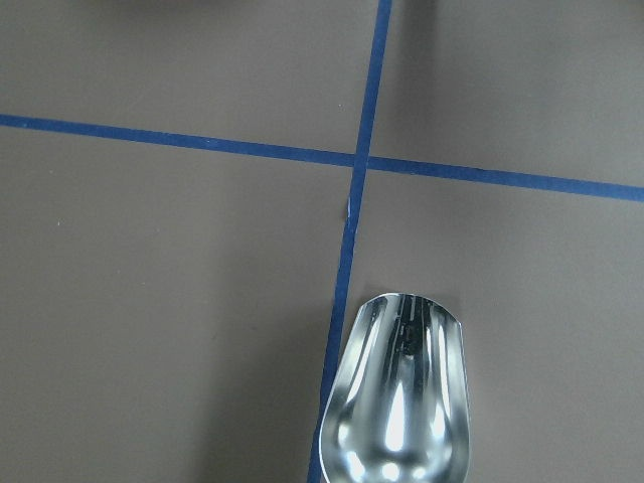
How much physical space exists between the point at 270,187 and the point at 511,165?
181 mm

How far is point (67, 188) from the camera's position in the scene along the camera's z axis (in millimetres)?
386

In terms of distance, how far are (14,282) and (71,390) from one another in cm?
10.3

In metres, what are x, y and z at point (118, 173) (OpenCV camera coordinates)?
(-0.168, -0.054, 0.381)

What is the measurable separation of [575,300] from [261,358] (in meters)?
0.233

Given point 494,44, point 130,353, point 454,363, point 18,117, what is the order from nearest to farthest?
point 454,363
point 494,44
point 130,353
point 18,117

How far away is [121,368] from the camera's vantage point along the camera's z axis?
1.218 feet

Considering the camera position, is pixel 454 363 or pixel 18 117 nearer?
pixel 454 363

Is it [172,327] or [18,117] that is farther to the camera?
[18,117]

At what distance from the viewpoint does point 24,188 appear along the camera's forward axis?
392 millimetres

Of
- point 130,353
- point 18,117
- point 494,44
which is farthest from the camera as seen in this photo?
point 18,117

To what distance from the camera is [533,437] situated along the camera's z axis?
32.8 cm

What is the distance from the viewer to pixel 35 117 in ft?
1.293

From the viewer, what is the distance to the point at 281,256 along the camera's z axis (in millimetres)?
359

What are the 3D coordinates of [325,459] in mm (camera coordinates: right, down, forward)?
(1, 147, 311)

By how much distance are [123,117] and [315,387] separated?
267mm

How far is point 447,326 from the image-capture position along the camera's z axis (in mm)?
329

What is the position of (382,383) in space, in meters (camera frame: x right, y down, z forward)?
(0.041, 0.100, 0.323)

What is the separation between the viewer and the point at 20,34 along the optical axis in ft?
1.313

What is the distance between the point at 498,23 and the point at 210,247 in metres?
0.277

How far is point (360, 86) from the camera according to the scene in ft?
1.174

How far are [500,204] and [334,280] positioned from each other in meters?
0.134

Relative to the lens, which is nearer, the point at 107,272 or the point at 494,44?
the point at 494,44
